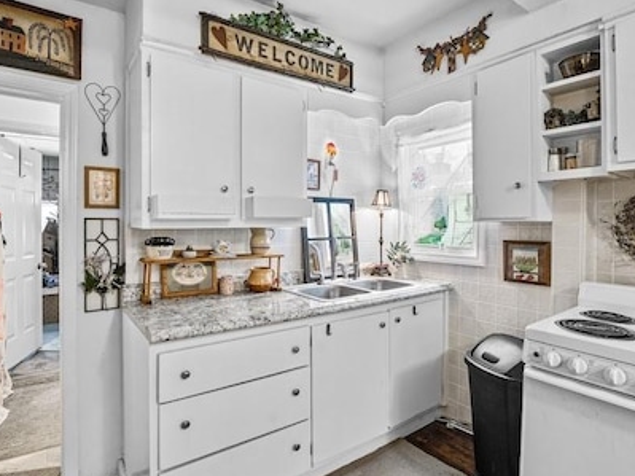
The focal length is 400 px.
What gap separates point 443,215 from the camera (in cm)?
298

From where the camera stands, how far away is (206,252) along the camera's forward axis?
2.45 meters

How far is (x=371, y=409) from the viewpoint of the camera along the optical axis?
7.88ft

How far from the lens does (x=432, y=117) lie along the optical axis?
2.87m

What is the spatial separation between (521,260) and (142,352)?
2.15m

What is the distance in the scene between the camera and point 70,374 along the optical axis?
2152 millimetres

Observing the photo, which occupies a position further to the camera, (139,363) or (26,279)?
(26,279)

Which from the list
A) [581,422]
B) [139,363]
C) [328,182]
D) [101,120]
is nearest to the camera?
[581,422]

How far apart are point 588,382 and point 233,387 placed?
1417 mm

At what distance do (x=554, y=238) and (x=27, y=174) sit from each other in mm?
4728

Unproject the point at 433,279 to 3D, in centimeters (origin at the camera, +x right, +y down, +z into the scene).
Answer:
(84, 30, 298)

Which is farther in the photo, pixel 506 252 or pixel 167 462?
pixel 506 252

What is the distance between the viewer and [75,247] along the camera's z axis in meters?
2.14

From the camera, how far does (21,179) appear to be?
395 cm

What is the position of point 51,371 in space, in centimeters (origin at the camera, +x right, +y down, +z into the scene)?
(-245, 122, 371)

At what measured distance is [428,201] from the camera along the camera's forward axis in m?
3.08

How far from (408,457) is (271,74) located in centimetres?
240

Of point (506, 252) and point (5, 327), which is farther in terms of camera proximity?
point (5, 327)

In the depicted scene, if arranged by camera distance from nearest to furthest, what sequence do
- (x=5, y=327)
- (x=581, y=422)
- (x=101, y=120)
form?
1. (x=581, y=422)
2. (x=101, y=120)
3. (x=5, y=327)

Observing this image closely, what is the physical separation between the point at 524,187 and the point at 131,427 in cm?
241

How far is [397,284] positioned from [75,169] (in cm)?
218

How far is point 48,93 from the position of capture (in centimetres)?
205

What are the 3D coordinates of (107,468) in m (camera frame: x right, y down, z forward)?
(-1.17, 1.28, 2.27)
